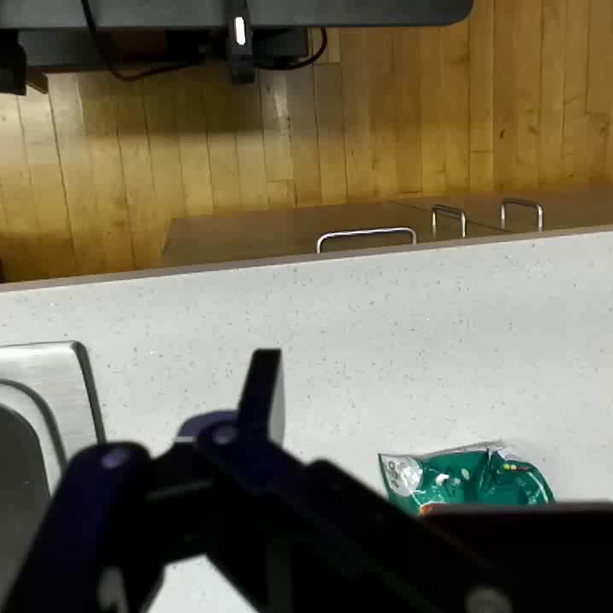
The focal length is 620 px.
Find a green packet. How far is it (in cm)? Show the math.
Position in the image: (466, 475)
Endpoints: (384, 484), (538, 470)
Apparent span = √((538 − 384)² + (484 − 470)²) = 155 px
Actual span ≈ 13.9 cm
Distance from the camera = focal length × actual span / apparent span = 620 × 13.9 / 155 = 55.6 cm
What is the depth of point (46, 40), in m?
1.001
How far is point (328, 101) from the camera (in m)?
1.329
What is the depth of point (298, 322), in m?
0.513
